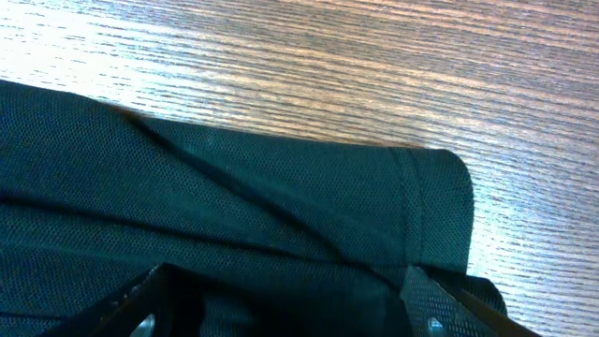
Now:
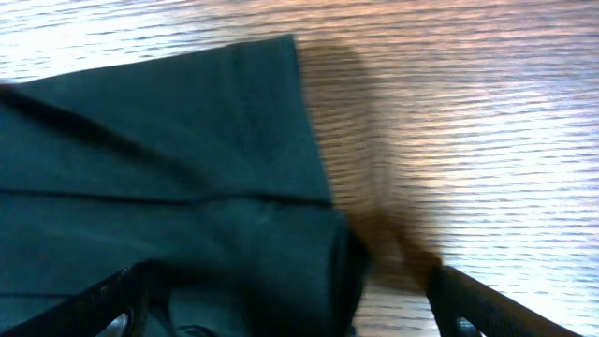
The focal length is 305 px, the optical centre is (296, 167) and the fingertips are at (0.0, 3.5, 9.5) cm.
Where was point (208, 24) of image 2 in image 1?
[354, 111]
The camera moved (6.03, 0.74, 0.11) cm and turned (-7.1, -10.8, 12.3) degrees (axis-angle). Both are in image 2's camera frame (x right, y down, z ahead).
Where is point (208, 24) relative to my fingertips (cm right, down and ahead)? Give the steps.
In image 1: (354, 111)
Lens distortion: small
Corrected for the turn = (354, 111) rotated by (7.1, 10.8, -12.3) degrees = (400, 48)
Parallax in x = 400 − 208 = 192 px
Pixels from centre = 400 − 296 = 104 px
Depth = (focal length × move right − pixels from centre × move ahead) / parallax = (305 × 6.03 − 104 × 0.11) / 192 = (1839.15 − 11.44) / 192 = 1827.71 / 192 = 9.5 cm
Right of the camera = (x − centre x) × depth / focal length = (208 − 296) × 9.5 / 305 = -2.7 cm
Down from the camera = (y − centre y) × depth / focal length = (24 − 167) × 9.5 / 305 = -4.5 cm
From the fingertips = (right, down, depth) − fingertips = (-2.7, -4.5, 9.5) − (0.0, 3.5, 9.5) = (-2.7, -8.0, 0.0) cm
Would closing now pinch that exact spot? no
